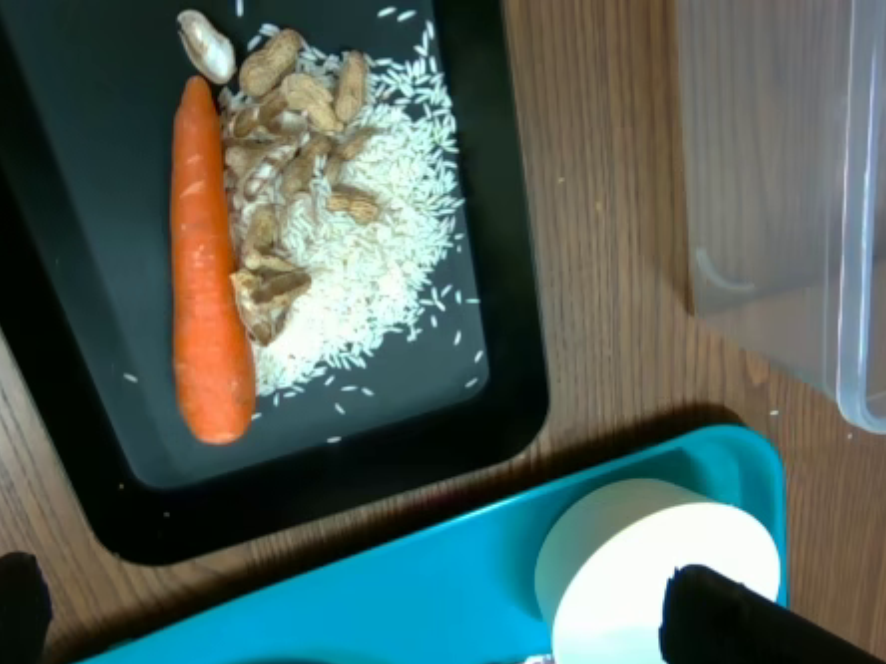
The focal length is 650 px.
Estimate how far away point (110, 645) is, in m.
0.31
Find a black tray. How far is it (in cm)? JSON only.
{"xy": [32, 80], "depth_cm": 22.4}
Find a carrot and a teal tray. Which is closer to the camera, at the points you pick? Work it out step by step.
Carrot: pixel (210, 339), depth ≈ 24.2 cm
Teal tray: pixel (410, 615), depth ≈ 34.1 cm
Compare the depths: 24.2 < 34.1
Closer to the camera: carrot
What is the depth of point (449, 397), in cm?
30.1
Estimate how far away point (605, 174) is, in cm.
28.1
